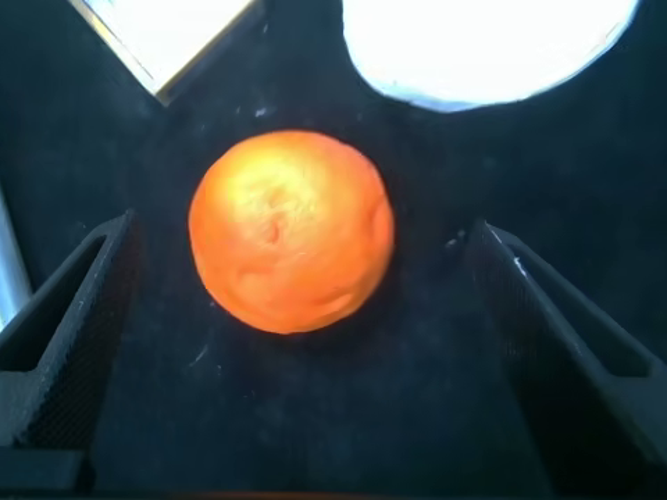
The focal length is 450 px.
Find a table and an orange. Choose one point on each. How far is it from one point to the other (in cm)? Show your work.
Table: pixel (412, 415), depth ≈ 19.7 cm
Orange: pixel (293, 231), depth ≈ 13.3 cm
Difference across the image ≈ 9.5 cm
Depth difference = 19.7 − 13.3 = 6.4 cm
Total distance = √(difference across the image² + depth difference²) = √(9.5² + 6.4²) = 11.5 cm
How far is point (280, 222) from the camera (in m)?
0.13
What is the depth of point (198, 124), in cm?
20.5
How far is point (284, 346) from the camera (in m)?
0.20
